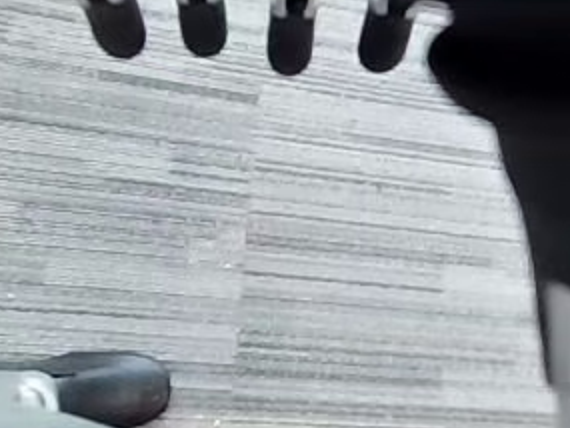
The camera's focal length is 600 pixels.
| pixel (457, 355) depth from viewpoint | 659 millimetres |
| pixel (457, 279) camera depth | 663 millimetres |
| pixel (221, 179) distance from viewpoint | 621 millimetres |
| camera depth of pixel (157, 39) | 617 millimetres |
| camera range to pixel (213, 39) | 187 millimetres |
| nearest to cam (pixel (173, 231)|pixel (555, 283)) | pixel (555, 283) |
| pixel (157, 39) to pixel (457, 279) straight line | 410 millimetres |
